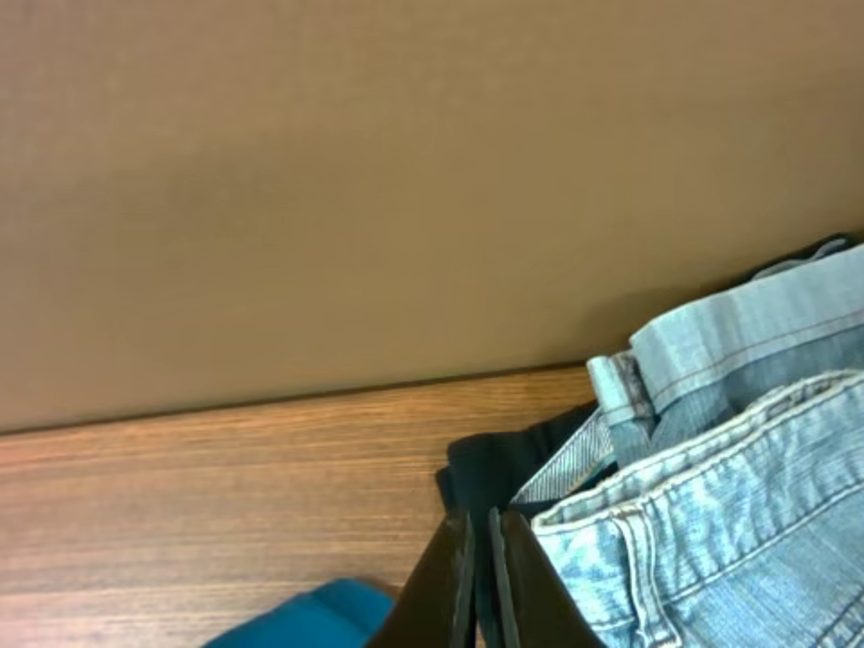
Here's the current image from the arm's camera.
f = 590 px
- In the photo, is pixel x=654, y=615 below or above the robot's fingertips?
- Below.
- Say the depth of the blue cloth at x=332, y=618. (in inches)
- 11.1 inches.
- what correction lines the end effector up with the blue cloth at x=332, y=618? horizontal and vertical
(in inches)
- Left: 3.1 inches, down: 6.9 inches.
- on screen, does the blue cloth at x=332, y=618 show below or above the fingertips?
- Below.
